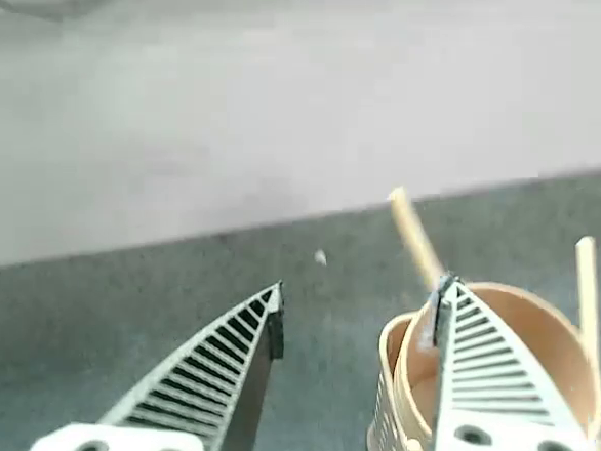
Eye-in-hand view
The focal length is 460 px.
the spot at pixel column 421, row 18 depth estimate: 13 inches
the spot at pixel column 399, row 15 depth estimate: 13 inches
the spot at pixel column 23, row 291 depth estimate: 17 inches
